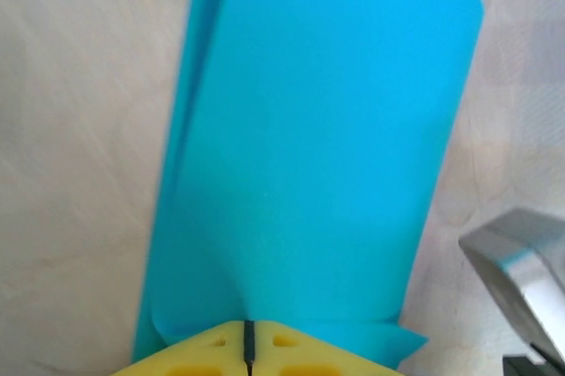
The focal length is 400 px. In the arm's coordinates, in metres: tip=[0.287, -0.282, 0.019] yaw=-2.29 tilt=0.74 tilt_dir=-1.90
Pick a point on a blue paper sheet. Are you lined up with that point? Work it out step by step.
Blue paper sheet: at (320, 86)
Where the gripper would land if lowered straight down: (241, 337)
Error right in the image ≈ 0.023 m
Error up in the image ≈ 0.059 m
Image right, in the arm's axes = (cos(yaw), sin(yaw)) = (cos(-2.29), sin(-2.29)) = (-0.659, -0.752)
Image up, in the arm's axes = (-sin(yaw), cos(yaw)) = (0.752, -0.659)
Move = error right * image right + error up * image up = 0.023 * (-0.659, -0.752) + 0.059 * (0.752, -0.659) = (0.029, -0.056) m
Target = tip + move = (0.287, -0.282) + (0.029, -0.056) = (0.316, -0.338) m
Distance to move = sqrt(0.029^2 + (-0.056)^2) = 0.063 m
Lined up (within 0.02 m)? 0.063 >= 0.02, so no
